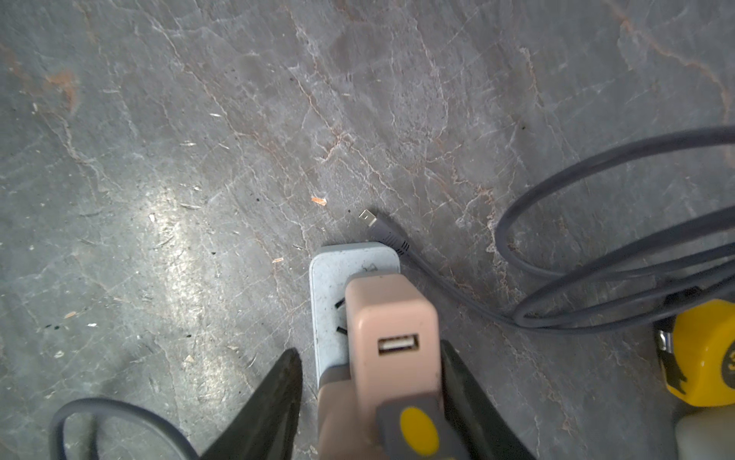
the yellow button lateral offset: 0.015 m right
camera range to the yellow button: 0.071 m
